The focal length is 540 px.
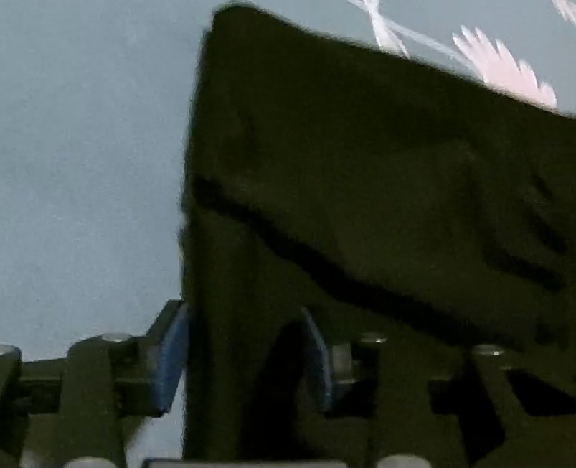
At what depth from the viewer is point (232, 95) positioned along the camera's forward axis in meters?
0.19

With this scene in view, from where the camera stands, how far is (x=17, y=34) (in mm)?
168

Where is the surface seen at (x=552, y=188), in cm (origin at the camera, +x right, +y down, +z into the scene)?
(14.4, -2.2, 26.5)

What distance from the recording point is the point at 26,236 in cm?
14.8

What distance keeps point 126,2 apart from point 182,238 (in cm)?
10.4

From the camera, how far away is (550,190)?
26.1cm

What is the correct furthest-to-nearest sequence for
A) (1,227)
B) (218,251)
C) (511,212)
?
(511,212) → (218,251) → (1,227)

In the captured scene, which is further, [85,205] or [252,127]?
[252,127]

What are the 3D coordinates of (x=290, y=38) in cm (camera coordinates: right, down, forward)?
(0.2, -8.1, 21.2)

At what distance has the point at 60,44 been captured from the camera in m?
0.18

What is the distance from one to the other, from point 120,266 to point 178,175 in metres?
0.04

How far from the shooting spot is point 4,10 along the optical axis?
0.17 m

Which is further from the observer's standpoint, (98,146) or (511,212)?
(511,212)

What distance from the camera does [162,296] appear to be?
16.4cm

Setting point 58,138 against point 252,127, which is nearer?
point 58,138

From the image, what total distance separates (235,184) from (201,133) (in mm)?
24

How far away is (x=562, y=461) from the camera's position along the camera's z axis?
2.51 inches

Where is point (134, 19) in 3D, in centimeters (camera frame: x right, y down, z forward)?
(-6.1, -8.6, 19.7)

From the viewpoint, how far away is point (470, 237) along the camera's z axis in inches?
8.85

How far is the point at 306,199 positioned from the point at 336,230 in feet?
0.05

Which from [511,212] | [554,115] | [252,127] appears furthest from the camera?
[554,115]

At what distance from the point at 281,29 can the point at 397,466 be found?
18.6 cm

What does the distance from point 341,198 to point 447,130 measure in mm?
80
